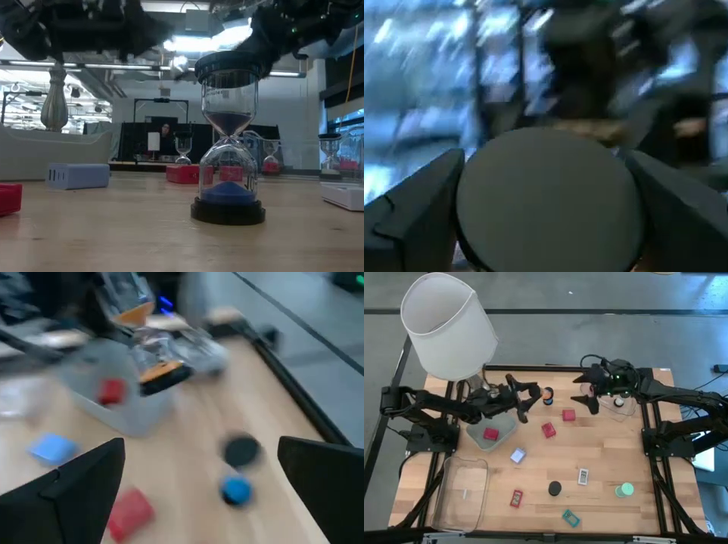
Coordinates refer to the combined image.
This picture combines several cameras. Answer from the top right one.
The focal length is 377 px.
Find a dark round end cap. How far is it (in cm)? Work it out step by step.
Pixel: (551, 207)
Edge pixels: (457, 217), (643, 217)
Apparent size = 643 - 457 = 186 px
Real size ≈ 4.4 cm
Depth = focal length × real size / apparent size = 377 × 4.4 / 186 = 8.9 cm
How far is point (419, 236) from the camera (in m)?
0.068
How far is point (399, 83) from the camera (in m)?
3.525
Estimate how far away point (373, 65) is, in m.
3.586
